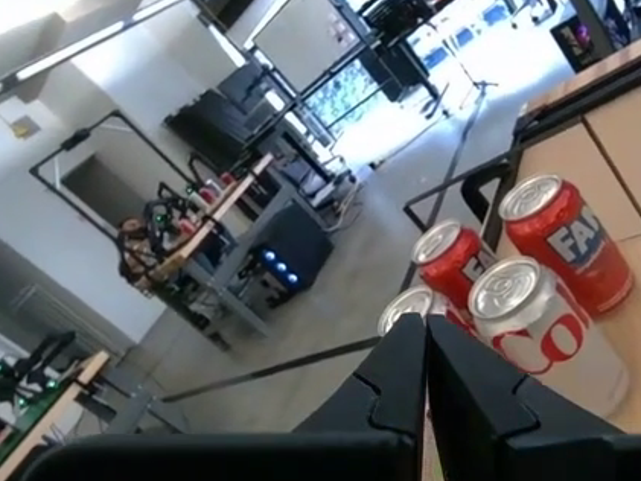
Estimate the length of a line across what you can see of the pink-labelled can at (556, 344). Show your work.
Real size ≈ 12.9 cm
Edges: (484, 273), (617, 405)
Size in the image = √((617 - 484)² + (405 - 273)²) = 187 px
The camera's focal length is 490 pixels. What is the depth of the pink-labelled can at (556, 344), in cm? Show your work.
Depth = focal length × real size / size in the image = 490 × 12.9 / 187 = 33.8 cm
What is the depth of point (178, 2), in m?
4.596
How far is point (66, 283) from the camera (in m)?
4.141
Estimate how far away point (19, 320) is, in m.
3.857
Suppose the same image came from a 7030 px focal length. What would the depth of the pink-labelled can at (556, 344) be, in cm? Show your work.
Depth = focal length × real size / size in the image = 7030 × 12.9 / 187 = 485.0 cm
